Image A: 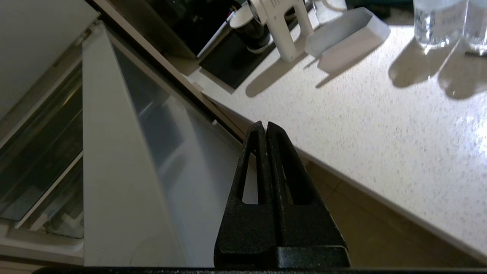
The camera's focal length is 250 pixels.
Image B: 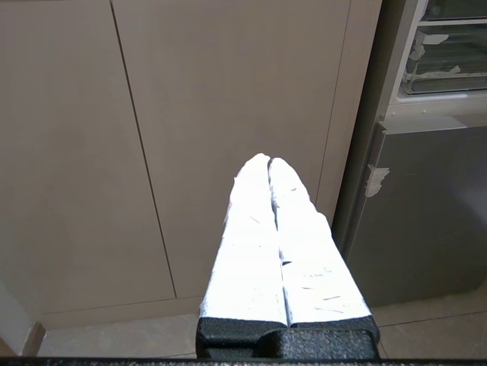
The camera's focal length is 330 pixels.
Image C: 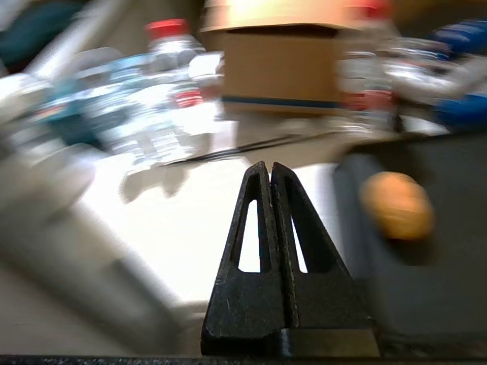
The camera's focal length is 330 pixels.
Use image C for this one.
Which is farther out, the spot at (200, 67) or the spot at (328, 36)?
the spot at (200, 67)
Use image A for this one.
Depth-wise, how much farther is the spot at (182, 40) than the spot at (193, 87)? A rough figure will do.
141 mm
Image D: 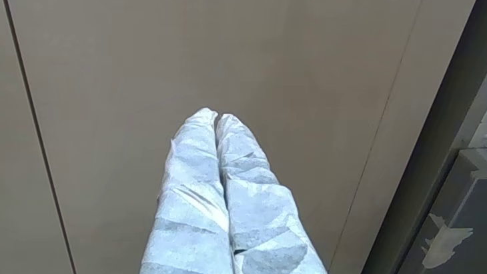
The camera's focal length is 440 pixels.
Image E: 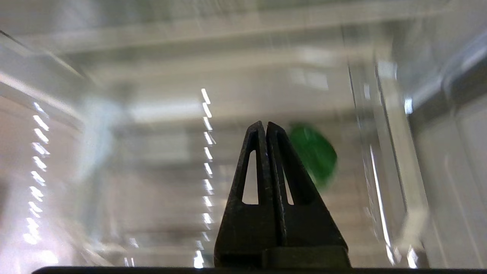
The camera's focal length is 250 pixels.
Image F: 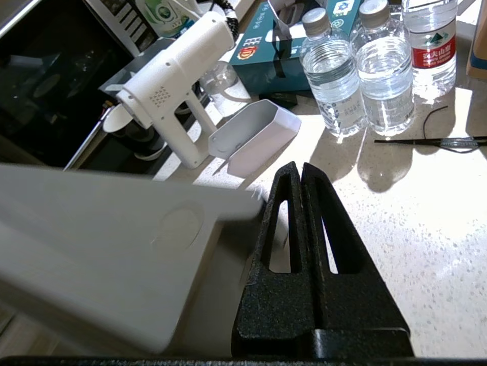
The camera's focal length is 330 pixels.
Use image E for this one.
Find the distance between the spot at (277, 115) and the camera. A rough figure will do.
345 mm
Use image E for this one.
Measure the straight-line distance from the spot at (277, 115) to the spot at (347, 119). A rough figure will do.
93 mm
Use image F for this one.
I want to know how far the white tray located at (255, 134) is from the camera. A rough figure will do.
656 mm
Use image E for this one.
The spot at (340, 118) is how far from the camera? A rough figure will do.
329 mm
